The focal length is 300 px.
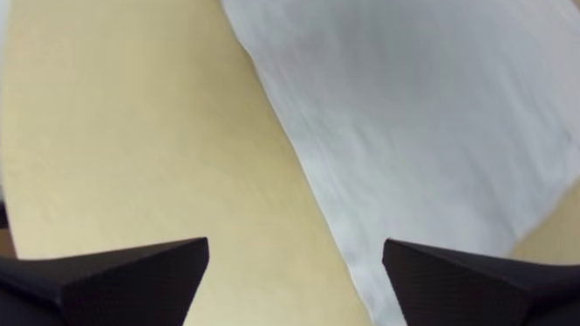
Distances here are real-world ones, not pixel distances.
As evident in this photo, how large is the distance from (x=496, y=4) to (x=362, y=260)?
36.9cm

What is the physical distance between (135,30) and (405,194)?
29.0 centimetres

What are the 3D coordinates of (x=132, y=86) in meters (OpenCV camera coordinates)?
(-0.140, -0.068, 0.235)

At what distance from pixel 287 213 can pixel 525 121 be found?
0.923 feet

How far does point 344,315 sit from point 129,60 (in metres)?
0.290

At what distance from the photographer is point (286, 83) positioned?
0.245 metres

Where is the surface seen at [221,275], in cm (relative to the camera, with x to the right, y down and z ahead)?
(-5.3, 8.5, 21.5)

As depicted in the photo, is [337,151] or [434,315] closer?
[434,315]

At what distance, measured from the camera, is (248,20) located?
0.831ft

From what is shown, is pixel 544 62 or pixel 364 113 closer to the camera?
pixel 364 113

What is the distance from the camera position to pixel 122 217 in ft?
0.708

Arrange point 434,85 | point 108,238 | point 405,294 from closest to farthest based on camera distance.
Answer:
point 405,294 < point 108,238 < point 434,85

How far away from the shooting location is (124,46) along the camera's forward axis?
24.2cm

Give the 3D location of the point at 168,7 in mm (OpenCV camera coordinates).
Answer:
(-120, -154, 252)

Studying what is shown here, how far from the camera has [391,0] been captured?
27.0cm

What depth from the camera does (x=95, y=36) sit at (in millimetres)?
242

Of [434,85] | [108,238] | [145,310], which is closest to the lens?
[145,310]

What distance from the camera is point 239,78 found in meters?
0.243

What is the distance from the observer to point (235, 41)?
0.249 m

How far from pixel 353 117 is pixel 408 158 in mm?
58

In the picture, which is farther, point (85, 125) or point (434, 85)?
point (434, 85)

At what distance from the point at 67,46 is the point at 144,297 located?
0.310m

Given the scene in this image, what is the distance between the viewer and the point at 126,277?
0.057m
